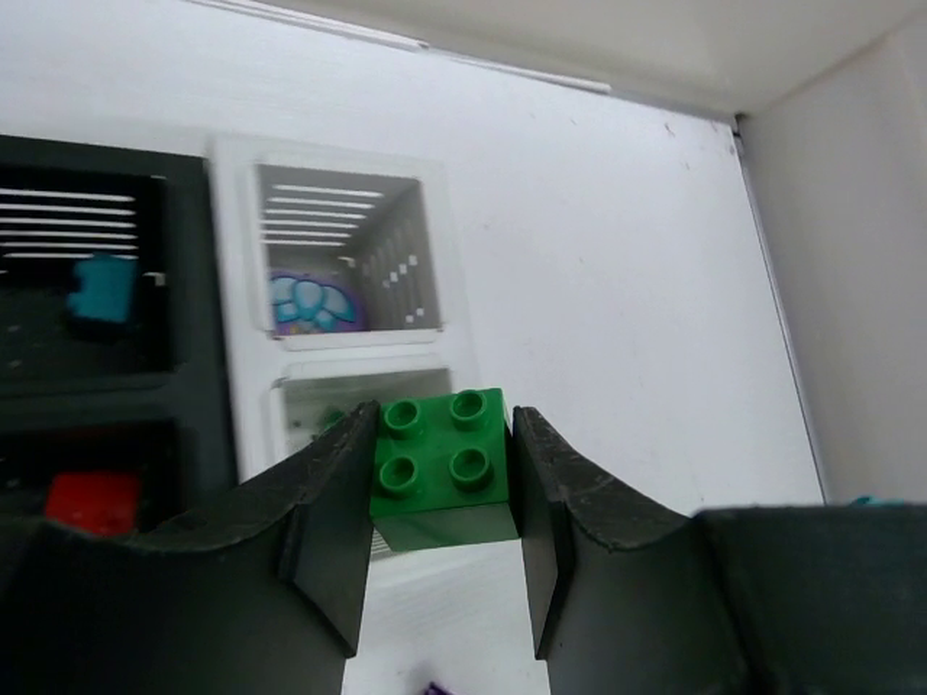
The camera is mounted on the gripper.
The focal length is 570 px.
the green brick width estimate (centimetres) = 2.9
viewer distance to the green brick (centimetres) = 12.1
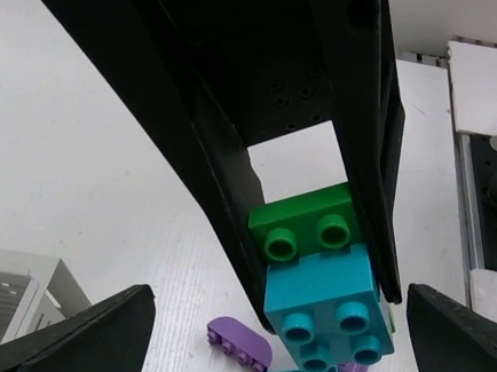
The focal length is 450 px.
the purple brick at pixel (x=238, y=341) width estimate (centimetres) = 2.8
viewer distance to the purple brick at pixel (x=238, y=341) (centimetres) = 37.6
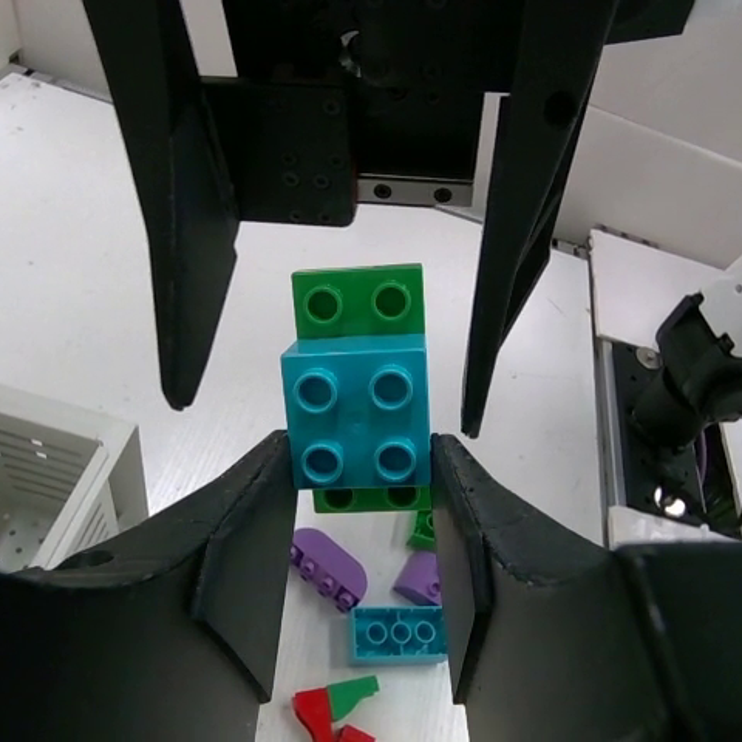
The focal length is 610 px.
the square four-stud teal brick at pixel (x=354, y=390) width estimate (centimetres) = 3.1
viewer distance to the purple brick at pixel (x=323, y=563) (centimetres) = 39.2
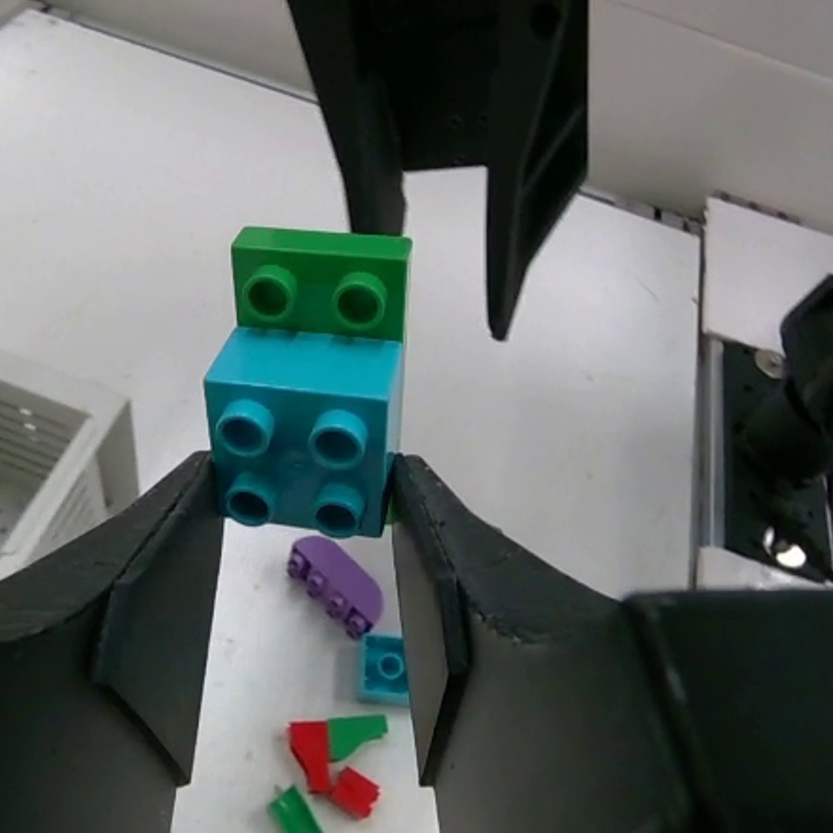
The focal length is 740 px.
viewer distance to the green brick at pixel (x=320, y=283) (centimetres) = 13.0
